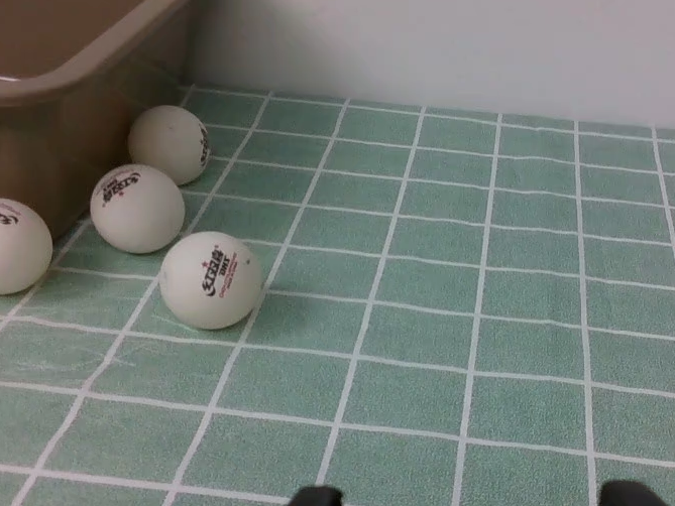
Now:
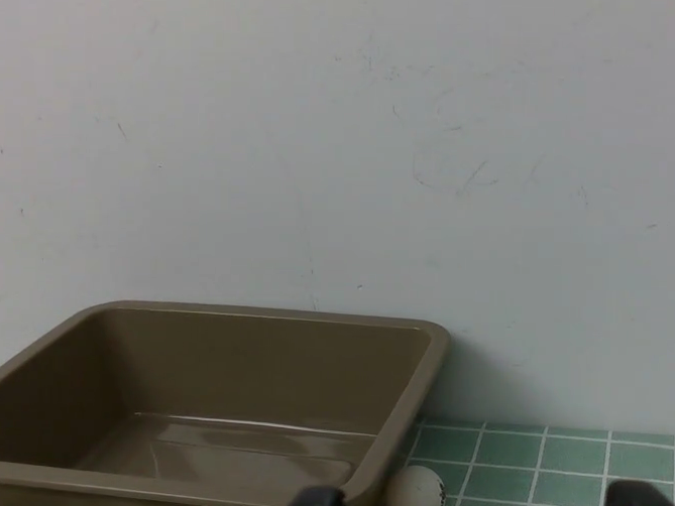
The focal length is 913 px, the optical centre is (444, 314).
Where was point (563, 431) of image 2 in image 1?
[368, 104]
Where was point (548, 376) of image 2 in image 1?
[352, 33]
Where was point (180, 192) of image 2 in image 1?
out of view
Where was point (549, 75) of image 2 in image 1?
out of view
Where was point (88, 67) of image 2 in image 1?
out of view
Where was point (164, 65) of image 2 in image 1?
out of view
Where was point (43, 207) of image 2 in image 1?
out of view
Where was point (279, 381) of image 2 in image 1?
out of view
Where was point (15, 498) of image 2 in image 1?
out of view
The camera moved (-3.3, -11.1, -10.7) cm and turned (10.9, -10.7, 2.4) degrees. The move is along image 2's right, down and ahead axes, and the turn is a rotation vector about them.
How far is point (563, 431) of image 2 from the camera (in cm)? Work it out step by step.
In image 1: (368, 104)
Lens distortion: small
Corrected for the turn = (368, 104) rotated by (-10.9, 10.7, -2.4) degrees = (534, 281)
Shift in y = 281 - 431 = -150 px
Pixels from centre = 281 - 314 = -33 px
Depth = (focal length * move down - pixels from centre * move ahead) / shift = (913 * (-11.1) - (-33) * (-10.7)) / (-150) = (-10134.3 - 353.1) / (-150) = -10487.4 / (-150) = 69.9 cm
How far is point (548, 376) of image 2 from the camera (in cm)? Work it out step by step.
In image 1: (352, 33)
Lens distortion: small
Corrected for the turn = (352, 33) rotated by (-10.9, 10.7, -2.4) degrees = (516, 216)
Shift in y = 216 - 376 = -160 px
Pixels from centre = 216 - 314 = -98 px
Depth = (focal length * move down - pixels from centre * move ahead) / shift = (913 * (-11.1) - (-98) * (-10.7)) / (-160) = (-10134.3 - 1048.6) / (-160) = -11182.9 / (-160) = 69.9 cm
